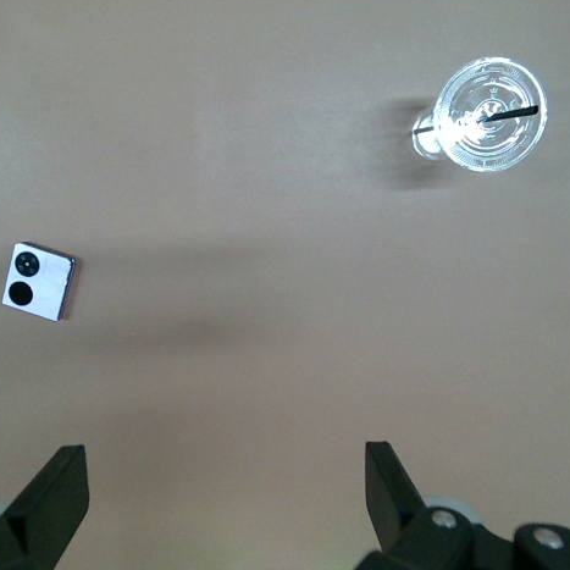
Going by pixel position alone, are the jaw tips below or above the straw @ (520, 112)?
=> The jaw tips appear below the straw @ (520, 112) in the image.
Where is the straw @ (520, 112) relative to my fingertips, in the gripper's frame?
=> It's 22.5 cm right, 16.8 cm up and 23.3 cm forward.
